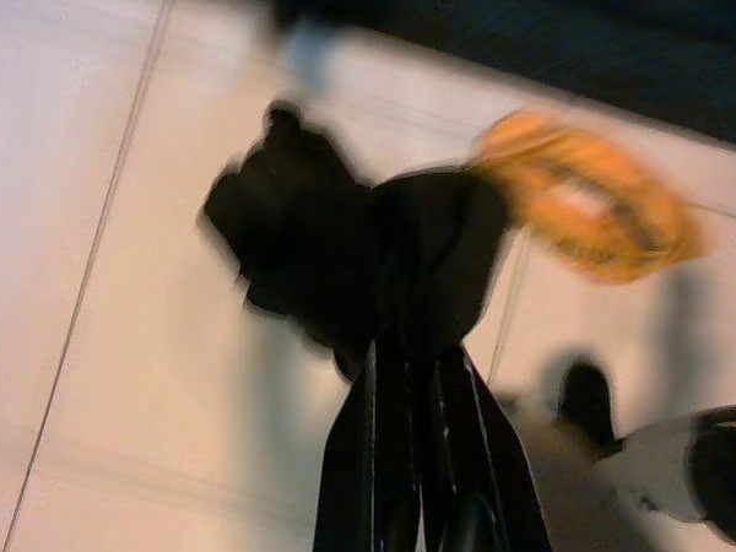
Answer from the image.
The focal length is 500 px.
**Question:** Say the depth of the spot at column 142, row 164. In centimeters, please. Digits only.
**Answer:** 66.8

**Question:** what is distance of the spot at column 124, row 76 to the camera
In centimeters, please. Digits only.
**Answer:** 67.2

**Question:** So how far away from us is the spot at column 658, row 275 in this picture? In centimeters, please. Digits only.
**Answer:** 67.9

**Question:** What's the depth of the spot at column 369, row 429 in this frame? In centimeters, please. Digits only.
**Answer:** 7.6

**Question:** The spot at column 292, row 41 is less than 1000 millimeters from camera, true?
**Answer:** Yes.

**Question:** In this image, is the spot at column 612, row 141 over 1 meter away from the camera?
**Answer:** No.

